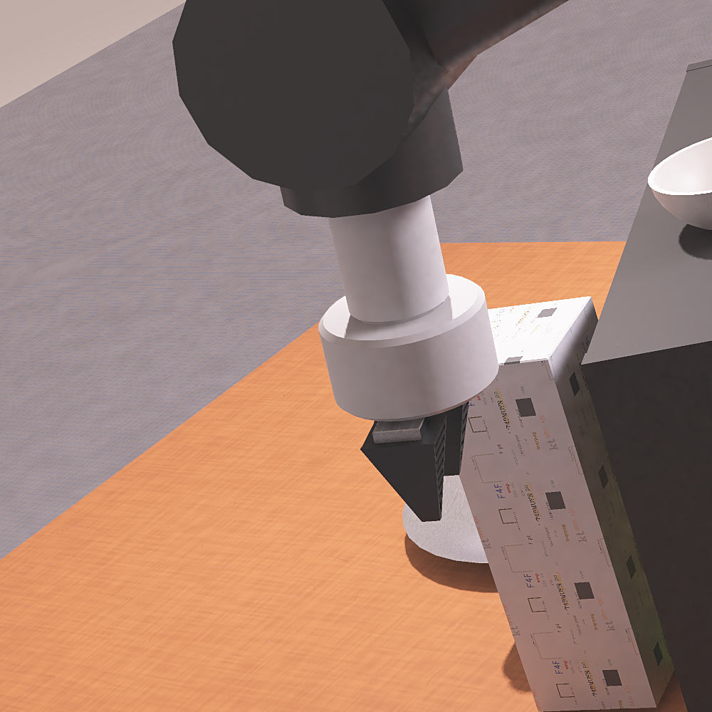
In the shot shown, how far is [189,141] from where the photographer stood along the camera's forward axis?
5412 mm

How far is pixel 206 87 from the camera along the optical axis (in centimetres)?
94.1

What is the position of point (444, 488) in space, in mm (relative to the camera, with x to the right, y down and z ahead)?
(57, 86, 1506)

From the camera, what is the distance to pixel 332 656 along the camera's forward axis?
4.520ft

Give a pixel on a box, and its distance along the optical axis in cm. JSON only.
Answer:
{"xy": [559, 520], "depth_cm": 117.9}

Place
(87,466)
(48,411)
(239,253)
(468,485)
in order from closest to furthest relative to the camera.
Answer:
(468,485) → (87,466) → (48,411) → (239,253)

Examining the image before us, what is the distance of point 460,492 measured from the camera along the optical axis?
4.926 ft

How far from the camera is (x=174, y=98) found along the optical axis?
5.826 m

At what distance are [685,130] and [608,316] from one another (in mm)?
255

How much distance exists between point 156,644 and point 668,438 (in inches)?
18.50

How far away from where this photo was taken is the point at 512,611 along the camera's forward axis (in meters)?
1.219

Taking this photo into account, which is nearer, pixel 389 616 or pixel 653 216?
pixel 653 216

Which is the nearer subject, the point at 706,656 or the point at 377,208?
the point at 377,208

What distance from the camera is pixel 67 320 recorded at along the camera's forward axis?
450.5 cm

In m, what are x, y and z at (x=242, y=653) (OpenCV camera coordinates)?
(-0.069, 0.181, 1.417)

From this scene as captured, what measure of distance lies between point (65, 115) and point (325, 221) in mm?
1660

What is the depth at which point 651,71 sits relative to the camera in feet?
15.672

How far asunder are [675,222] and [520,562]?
0.656 ft
